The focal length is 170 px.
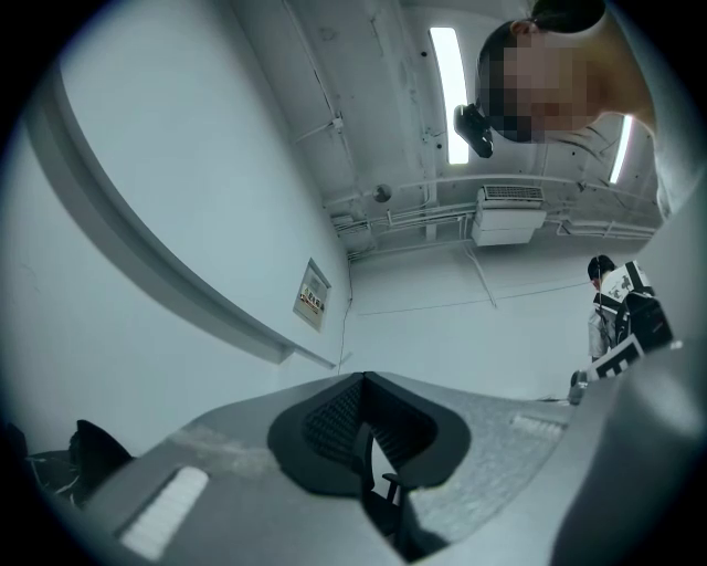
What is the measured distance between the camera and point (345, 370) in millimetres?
1613

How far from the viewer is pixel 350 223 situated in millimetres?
1968

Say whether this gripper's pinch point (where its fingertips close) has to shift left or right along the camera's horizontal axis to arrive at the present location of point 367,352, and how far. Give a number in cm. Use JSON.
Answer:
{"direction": "right", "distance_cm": 10.8}

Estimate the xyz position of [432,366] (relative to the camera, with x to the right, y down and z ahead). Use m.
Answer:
(0.713, 0.750, 1.395)

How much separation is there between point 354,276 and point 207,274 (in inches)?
73.43

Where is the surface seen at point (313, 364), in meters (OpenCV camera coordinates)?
(-0.359, 0.652, 1.298)

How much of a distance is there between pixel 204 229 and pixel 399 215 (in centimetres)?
185.9

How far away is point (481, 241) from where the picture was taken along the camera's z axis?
5.703 feet

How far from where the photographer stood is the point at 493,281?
1.653 meters

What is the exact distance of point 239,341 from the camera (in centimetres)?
80.8

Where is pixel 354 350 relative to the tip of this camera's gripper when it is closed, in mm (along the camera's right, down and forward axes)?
(-31, 639, 1608)

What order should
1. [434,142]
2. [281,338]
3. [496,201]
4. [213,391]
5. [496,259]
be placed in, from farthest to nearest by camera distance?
1. [496,259]
2. [496,201]
3. [434,142]
4. [281,338]
5. [213,391]

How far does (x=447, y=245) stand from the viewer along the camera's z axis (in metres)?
2.149

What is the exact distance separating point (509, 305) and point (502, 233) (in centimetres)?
86.6

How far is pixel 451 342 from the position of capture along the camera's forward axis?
4.806 feet

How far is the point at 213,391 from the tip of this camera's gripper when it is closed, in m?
0.973

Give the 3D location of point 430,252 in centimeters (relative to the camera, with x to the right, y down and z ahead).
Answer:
(102.6, -46.9, 217.5)

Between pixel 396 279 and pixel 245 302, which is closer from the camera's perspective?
pixel 245 302

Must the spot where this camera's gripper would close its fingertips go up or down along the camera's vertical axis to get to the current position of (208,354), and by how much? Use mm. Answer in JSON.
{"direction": "down", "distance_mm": 276}

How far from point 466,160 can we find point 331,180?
1344 mm

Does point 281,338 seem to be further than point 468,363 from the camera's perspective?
No

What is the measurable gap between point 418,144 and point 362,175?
68.8 cm

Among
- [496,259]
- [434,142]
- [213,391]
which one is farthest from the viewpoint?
[496,259]

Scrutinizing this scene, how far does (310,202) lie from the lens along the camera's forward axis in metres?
1.498

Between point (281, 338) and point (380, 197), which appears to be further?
point (380, 197)

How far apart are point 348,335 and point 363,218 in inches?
55.16

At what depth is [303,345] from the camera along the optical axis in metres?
1.139
